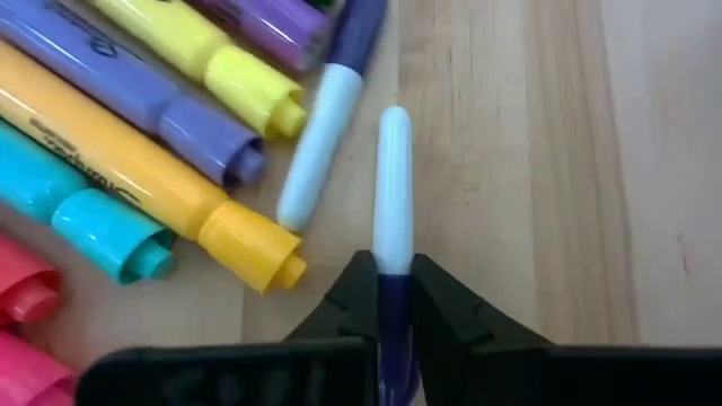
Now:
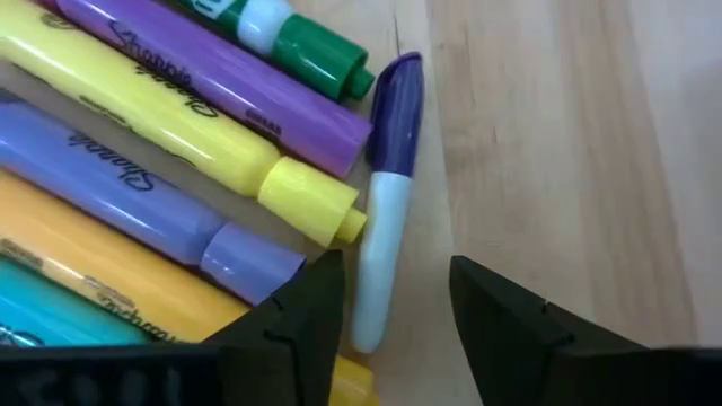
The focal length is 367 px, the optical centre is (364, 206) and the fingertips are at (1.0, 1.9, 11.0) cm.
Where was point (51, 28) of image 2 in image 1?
out of view
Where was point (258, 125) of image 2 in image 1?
[223, 8]
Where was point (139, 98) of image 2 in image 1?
out of view
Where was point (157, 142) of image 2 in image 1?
[116, 19]
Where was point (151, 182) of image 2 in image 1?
[117, 50]
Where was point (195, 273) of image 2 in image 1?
[153, 139]
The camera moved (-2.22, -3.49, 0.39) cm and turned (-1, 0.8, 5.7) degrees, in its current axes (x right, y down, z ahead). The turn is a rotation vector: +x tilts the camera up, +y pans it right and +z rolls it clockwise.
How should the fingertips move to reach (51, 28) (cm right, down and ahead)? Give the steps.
Same point in image 1: out of view, so can't triangulate
Estimated depth ≈ 9.8 cm
Right of the camera ≈ -8.5 cm
Down from the camera ≈ -4.8 cm
From the fingertips = (right, down, depth) − fingertips = (-8.5, -4.8, 9.8) − (1.0, 1.9, 11.0) = (-9.5, -6.7, -1.2) cm
Would the fingertips close on that exact spot? no
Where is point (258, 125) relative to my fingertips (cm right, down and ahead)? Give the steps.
Same point in image 1: (223, 8)
Lens distortion: small
Corrected for the turn = (223, 8) rotated by (1, -0.8, -5.7) degrees = (196, 14)
Shift in y = 14 − 125 = -111 px
Pixels from centre = 14 − 206 = -192 px
Depth = (focal length × move down − pixels from centre × move ahead) ÷ shift = (367 × (-3.49) − (-192) × 0.39) ÷ (-111) = (-1280.83 − (-74.88)) ÷ (-111) = -1205.95 ÷ (-111) = 10.9 cm
Right of the camera = (x − centre x) × depth ÷ focal length = (258 − 364) × 10.9 ÷ 367 = -3.1 cm
Down from the camera = (y − centre y) × depth ÷ focal length = (125 − 206) × 10.9 ÷ 367 = -2.4 cm
From the fingertips = (right, down, depth) − fingertips = (-3.1, -2.4, 10.9) − (1.0, 1.9, 11.0) = (-4.1, -4.3, -0.1) cm
Would the fingertips close on that exact spot? no
